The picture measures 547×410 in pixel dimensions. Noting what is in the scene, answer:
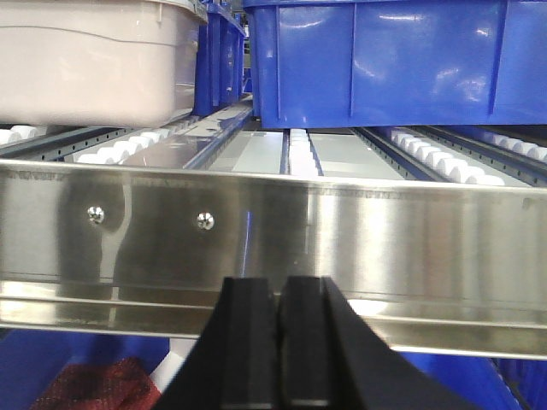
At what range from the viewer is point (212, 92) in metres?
0.66

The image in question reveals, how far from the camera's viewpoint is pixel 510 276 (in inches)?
8.49

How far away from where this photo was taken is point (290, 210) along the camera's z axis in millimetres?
210

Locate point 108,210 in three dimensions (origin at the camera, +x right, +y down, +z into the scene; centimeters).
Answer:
(-8.3, 1.0, 21.4)

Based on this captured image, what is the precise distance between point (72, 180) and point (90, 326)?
80 millimetres

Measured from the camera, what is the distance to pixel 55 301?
22.4cm

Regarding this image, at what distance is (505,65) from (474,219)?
16.73 inches

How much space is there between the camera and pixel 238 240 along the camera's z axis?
0.22 m

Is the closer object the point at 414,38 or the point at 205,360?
the point at 205,360

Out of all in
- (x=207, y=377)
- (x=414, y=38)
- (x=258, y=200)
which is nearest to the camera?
(x=207, y=377)

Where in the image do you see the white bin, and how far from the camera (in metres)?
(94, 64), 0.442 metres

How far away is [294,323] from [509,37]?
1.859 feet

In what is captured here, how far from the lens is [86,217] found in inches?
8.47

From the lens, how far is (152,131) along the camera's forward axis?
1.564ft

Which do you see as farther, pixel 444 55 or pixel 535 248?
pixel 444 55

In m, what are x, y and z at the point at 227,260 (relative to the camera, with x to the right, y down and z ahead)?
(-0.023, 0.036, 0.216)

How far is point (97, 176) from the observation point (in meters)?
0.21
